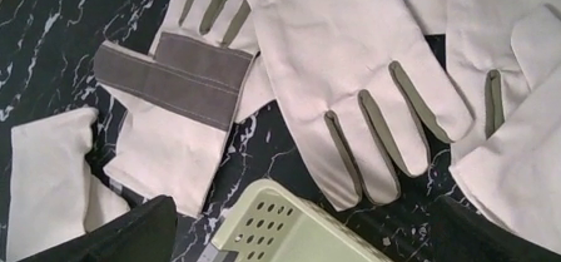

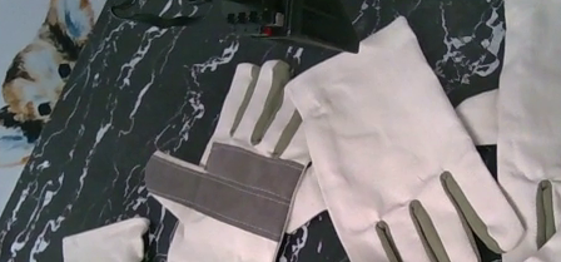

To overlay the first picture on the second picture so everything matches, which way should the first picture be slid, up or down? down
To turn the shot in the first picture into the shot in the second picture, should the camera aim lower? no
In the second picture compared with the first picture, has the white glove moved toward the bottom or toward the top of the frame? toward the bottom
